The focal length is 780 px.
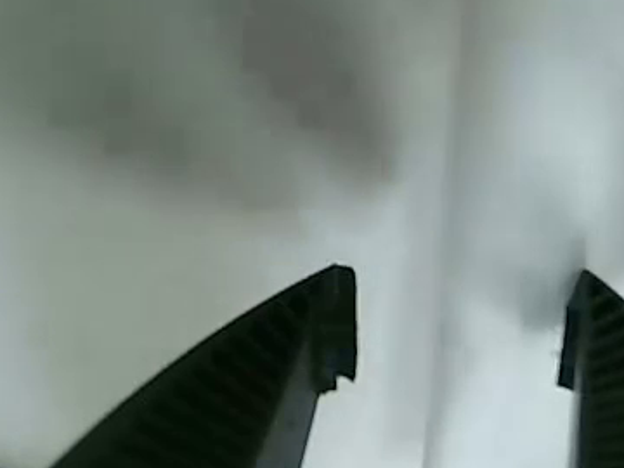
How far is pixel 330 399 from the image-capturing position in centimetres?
15.8

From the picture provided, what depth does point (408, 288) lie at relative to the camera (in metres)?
0.138

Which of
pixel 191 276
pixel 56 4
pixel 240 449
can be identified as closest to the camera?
pixel 240 449

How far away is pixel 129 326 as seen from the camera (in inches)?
6.03

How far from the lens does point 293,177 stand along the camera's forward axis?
12.8 cm

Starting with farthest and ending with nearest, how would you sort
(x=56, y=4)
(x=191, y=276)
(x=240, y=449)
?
(x=191, y=276) > (x=56, y=4) > (x=240, y=449)

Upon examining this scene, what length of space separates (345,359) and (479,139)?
4.1cm

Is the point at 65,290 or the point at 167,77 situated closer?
the point at 167,77

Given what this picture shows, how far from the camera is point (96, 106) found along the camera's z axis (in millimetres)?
127

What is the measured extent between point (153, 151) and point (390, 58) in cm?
4.3

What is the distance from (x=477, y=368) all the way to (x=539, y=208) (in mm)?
37

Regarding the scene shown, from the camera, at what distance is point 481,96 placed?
113 millimetres

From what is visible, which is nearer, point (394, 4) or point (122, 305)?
point (394, 4)

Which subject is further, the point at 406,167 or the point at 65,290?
the point at 65,290

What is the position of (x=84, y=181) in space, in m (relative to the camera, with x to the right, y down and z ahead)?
(-0.038, -0.009, 0.136)

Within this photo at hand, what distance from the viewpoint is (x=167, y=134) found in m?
0.128

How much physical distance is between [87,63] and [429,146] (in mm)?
54

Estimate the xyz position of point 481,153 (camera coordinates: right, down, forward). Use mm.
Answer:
(26, -12, 119)

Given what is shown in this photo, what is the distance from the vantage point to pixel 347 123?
120 millimetres

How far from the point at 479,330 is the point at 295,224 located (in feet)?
0.127

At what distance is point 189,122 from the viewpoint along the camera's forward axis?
125 millimetres

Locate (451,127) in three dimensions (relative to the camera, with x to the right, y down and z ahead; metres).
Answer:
(0.021, -0.016, 0.117)

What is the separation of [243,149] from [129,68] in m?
0.021
